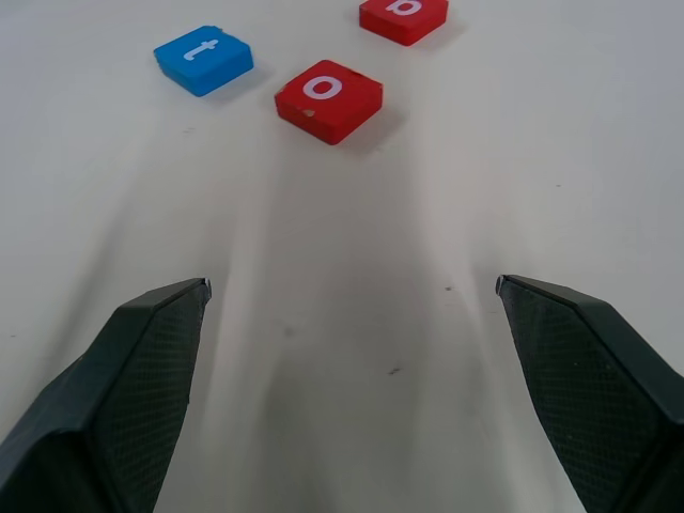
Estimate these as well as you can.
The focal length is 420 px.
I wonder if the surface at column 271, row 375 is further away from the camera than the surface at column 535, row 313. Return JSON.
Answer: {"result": true}
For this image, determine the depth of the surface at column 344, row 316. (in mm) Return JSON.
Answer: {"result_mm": 120}
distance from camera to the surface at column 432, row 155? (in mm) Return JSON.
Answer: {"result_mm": 154}
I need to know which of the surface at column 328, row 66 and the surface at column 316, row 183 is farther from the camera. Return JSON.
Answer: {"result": "surface at column 328, row 66"}
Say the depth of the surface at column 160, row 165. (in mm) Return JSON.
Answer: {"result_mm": 159}
